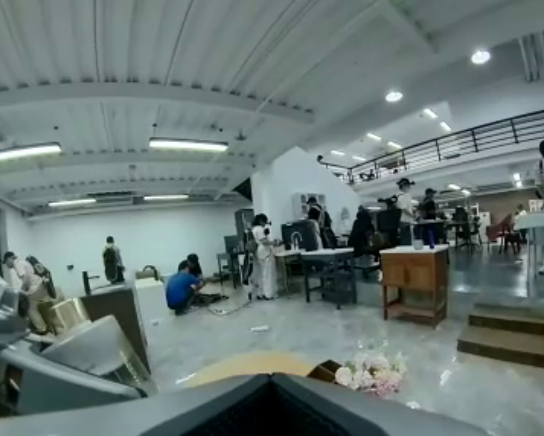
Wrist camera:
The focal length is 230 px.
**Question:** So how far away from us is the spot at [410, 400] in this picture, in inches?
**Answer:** 36.1 in

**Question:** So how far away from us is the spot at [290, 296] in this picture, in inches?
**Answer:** 147.4 in

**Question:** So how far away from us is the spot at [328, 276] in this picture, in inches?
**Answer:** 124.7 in

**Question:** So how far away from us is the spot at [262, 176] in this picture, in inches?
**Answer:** 189.5 in

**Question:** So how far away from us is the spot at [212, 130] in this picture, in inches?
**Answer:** 142.6 in

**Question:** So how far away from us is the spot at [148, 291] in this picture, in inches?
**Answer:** 118.2 in

